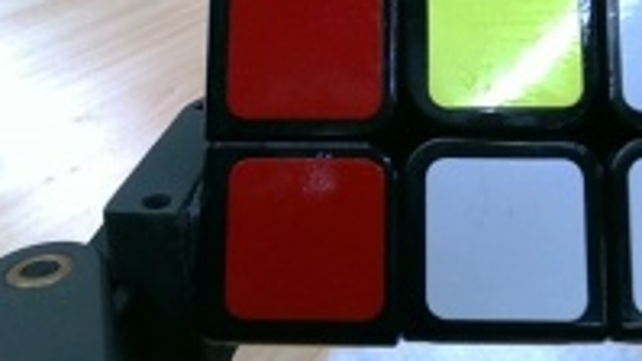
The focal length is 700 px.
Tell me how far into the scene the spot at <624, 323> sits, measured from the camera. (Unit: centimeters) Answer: 6.8 centimeters
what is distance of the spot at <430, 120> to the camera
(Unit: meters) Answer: 0.071 meters
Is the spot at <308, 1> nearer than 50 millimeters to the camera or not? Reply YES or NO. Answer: NO
